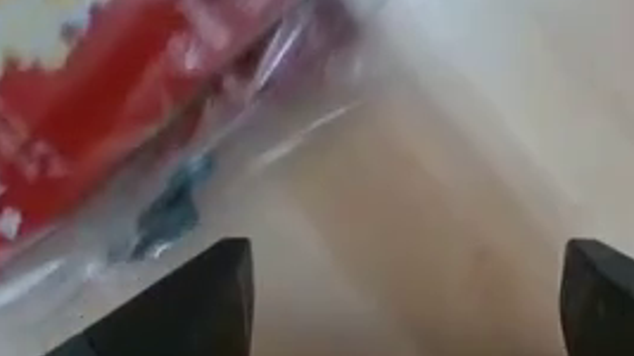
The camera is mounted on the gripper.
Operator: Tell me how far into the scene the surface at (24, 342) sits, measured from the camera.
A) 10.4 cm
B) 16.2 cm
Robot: B) 16.2 cm
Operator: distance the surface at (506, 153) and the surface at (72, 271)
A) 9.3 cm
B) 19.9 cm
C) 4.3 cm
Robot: A) 9.3 cm
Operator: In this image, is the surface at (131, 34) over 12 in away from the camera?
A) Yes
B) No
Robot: B) No
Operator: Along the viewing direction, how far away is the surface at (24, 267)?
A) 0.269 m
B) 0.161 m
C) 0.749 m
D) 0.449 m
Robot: B) 0.161 m
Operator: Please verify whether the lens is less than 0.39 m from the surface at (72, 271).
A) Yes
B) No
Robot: A) Yes
